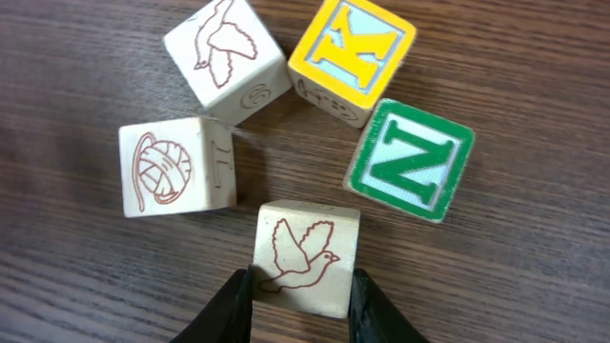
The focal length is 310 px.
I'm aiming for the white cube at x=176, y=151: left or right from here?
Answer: Measured against the claw, the white cube at x=176, y=151 lies left.
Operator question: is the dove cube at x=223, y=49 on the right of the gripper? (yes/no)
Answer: no
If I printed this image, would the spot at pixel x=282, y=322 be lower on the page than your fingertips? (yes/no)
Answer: Yes.
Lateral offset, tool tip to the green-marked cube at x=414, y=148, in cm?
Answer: The left/right gap between the gripper fingers and the green-marked cube at x=414, y=148 measures 3.3 cm right.
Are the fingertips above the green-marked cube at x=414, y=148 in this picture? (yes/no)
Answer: No.
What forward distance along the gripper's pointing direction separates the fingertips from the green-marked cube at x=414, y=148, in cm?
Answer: The green-marked cube at x=414, y=148 lies ahead of the gripper tips, along the gripper axis, by 1.3 cm.
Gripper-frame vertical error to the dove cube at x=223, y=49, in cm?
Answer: The TCP, moving up or down in the gripper's frame to center on the dove cube at x=223, y=49, needs to go 6.6 cm up.
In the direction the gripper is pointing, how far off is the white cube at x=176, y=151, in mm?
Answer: Looking down the gripper's axis, the fingertips are behind the white cube at x=176, y=151 by 19 mm.
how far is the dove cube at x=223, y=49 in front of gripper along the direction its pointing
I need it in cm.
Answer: The remaining forward travel before the fingers are even with the dove cube at x=223, y=49 is 3.3 cm.
